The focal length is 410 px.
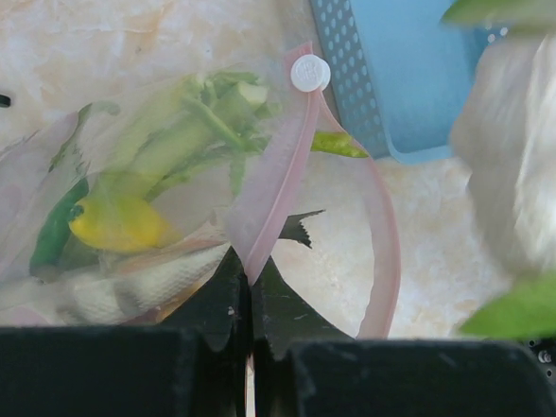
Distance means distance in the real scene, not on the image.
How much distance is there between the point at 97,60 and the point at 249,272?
0.327m

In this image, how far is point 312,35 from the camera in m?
0.426

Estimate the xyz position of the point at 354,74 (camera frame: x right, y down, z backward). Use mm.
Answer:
(68, -122, -375)

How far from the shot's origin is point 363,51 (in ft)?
1.151

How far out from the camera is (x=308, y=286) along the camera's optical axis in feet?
1.342

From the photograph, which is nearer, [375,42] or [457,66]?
[375,42]

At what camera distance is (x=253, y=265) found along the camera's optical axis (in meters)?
0.120

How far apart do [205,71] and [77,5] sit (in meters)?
0.130

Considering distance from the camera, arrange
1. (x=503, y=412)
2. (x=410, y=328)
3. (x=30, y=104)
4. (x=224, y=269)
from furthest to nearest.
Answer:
1. (x=410, y=328)
2. (x=30, y=104)
3. (x=224, y=269)
4. (x=503, y=412)

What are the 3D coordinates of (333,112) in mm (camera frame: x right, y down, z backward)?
(56, -99, -428)

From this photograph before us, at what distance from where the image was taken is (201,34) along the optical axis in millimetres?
391

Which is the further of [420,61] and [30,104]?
[420,61]

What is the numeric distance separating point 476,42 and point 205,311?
1.652 feet

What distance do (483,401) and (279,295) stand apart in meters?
0.070

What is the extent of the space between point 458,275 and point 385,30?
0.279 metres

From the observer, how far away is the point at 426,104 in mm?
459

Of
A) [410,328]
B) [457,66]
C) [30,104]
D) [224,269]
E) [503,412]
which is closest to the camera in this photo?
[503,412]

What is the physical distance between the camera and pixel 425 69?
46.1 cm

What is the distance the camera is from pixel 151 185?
0.642 feet

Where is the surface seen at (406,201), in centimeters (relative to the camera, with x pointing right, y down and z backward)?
(13.6, -0.7, -44.7)

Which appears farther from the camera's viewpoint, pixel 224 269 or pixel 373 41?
pixel 373 41

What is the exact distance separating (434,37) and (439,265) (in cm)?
25.4

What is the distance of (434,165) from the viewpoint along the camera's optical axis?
460mm
